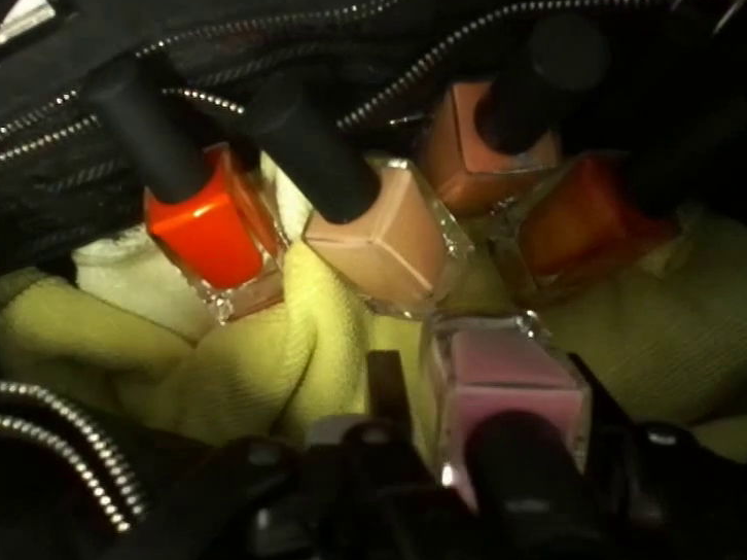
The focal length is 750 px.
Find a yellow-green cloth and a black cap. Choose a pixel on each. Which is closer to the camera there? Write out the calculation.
Yellow-green cloth: at (685, 334), depth ~ 21.0 cm
Black cap: at (291, 130), depth ~ 16.6 cm
Compare the depths: 16.6 < 21.0
Closer: black cap
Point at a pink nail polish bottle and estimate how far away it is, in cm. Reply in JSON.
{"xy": [497, 372], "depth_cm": 14.6}
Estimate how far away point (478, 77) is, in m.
0.188
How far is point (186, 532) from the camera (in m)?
0.111
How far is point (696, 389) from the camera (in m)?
0.210
